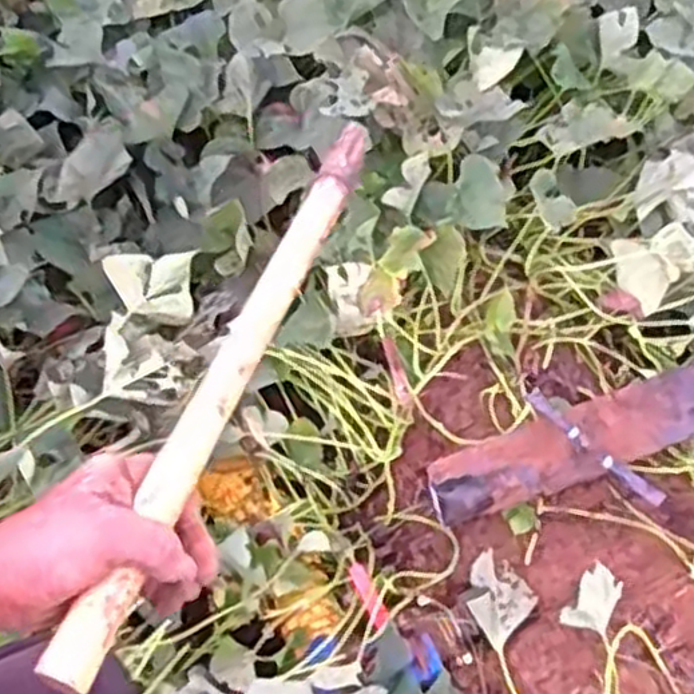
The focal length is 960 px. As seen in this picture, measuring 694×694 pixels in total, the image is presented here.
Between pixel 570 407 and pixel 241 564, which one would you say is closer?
pixel 241 564

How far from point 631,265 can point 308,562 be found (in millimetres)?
675

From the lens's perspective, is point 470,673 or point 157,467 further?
point 470,673

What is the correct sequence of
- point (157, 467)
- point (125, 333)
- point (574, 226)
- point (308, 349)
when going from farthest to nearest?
1. point (574, 226)
2. point (308, 349)
3. point (125, 333)
4. point (157, 467)

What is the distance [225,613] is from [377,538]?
0.27 meters

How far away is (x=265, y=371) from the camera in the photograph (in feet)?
4.86

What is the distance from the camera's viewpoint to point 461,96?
1.50 metres

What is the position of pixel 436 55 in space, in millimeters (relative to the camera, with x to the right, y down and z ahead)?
(141, -458, 1467)

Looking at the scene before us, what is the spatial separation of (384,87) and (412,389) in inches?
18.30

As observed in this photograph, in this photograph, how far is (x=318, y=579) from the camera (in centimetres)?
146.0

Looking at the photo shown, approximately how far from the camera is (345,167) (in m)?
0.70

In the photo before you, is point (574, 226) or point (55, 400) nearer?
point (55, 400)

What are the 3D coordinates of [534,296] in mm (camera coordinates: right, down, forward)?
(310, -86, 1583)

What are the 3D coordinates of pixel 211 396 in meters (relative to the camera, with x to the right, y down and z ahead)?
(-0.083, 0.029, 0.597)

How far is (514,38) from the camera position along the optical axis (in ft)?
4.69

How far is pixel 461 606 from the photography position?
145.8cm

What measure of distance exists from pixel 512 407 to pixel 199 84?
700 millimetres

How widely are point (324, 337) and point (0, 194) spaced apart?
503 mm

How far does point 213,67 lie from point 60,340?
47.4cm

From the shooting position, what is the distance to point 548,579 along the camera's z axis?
1519 millimetres

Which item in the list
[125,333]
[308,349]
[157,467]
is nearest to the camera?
[157,467]

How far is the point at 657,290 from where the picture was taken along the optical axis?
4.958ft

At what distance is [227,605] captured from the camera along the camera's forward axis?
4.535 feet
